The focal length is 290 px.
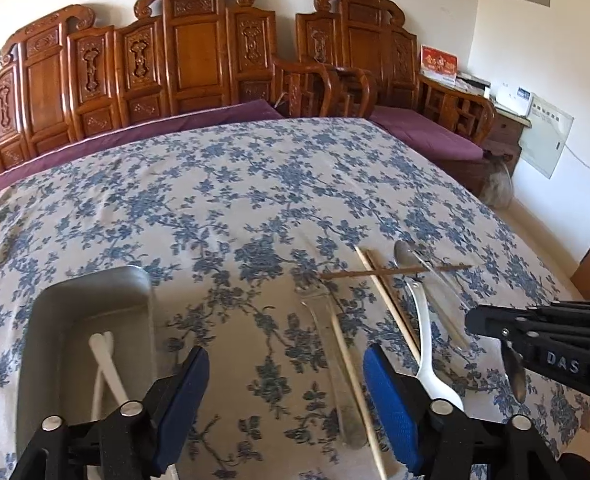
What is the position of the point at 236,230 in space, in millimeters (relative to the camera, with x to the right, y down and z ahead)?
(-70, -12, 351)

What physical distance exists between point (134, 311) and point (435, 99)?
1.631 m

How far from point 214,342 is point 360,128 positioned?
0.637 meters

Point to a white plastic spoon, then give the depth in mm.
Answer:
(424, 333), 227 mm

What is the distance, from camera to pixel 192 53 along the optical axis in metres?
1.033

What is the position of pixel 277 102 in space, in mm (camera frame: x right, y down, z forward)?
(-70, -586, 1155)

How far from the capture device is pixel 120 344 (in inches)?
8.55

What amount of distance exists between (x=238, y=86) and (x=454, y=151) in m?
0.941

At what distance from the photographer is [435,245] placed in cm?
35.8

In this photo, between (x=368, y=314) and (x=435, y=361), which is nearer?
(x=435, y=361)

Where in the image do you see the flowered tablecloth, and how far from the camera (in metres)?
(240, 199), 0.393 metres

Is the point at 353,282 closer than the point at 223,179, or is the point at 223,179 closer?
the point at 353,282

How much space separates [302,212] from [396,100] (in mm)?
1389

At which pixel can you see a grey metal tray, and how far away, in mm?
[49,333], 186 mm

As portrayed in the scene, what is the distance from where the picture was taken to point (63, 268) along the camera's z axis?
0.924 feet

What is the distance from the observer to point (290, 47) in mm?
1206

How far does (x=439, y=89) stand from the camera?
1.263m

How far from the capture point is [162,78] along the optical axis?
1035 mm

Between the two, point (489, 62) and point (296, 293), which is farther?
point (489, 62)

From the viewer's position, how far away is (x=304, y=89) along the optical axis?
3.055 feet
